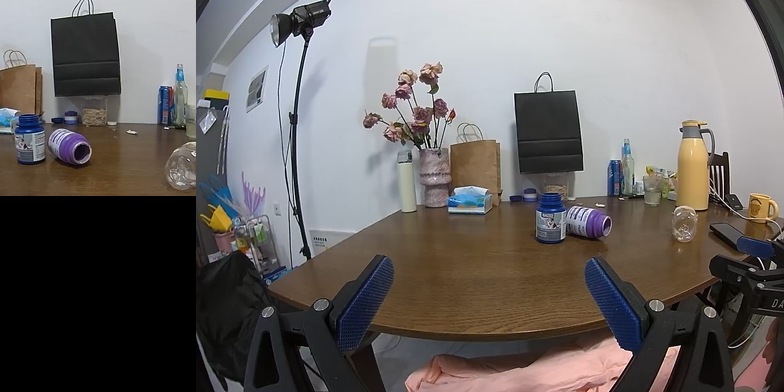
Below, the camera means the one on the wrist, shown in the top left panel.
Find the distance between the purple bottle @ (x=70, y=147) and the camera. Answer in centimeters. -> roughly 39.2 centimeters
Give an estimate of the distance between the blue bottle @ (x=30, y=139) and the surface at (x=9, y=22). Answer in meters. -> roughly 0.745 meters
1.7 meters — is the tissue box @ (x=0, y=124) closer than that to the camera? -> yes
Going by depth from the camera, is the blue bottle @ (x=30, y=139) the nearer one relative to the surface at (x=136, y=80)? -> yes
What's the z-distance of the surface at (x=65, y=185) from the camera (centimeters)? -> roughly 32.4 centimeters
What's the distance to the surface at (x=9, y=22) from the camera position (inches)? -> roughly 36.8 inches
